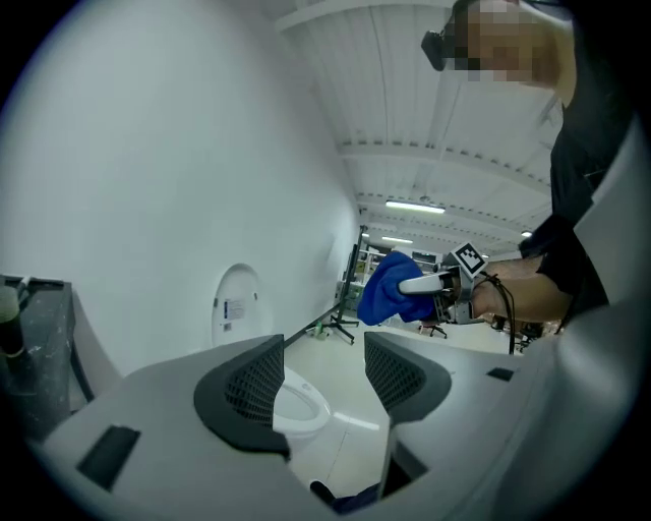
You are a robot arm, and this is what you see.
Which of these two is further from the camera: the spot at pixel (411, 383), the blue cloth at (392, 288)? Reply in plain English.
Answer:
The more distant is the blue cloth at (392, 288).
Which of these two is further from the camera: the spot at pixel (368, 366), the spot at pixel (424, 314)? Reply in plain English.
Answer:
The more distant is the spot at pixel (424, 314).
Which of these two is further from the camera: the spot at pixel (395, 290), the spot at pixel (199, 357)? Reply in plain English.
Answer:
The more distant is the spot at pixel (395, 290).
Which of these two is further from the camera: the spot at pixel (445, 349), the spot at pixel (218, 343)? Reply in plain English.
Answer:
The more distant is the spot at pixel (218, 343).
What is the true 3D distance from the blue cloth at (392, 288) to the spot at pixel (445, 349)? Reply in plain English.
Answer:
About 193 millimeters.
